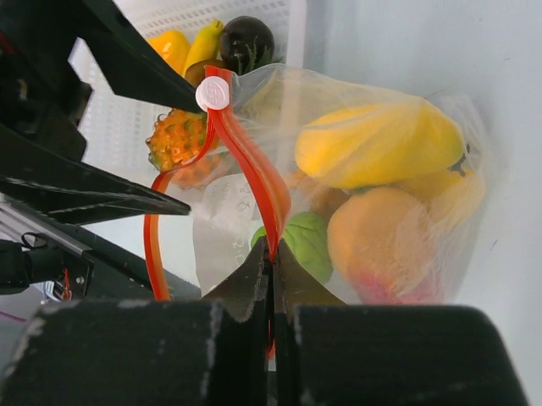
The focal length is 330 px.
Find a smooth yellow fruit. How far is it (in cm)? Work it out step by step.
Pixel: (204, 48)
Edge pixels: (192, 44), (216, 56)
Apparent size = sqrt((216 - 192)^2 + (56 - 44)^2) = 27 px
True size: about 3.6 cm
Distance from the camera = focal length * true size / apparent size = 330 * 3.6 / 27 = 44.0 cm
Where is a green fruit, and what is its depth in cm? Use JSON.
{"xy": [306, 232], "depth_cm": 25.5}
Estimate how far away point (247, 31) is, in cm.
37.1
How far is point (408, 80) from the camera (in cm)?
34.7
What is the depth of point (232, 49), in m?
0.380
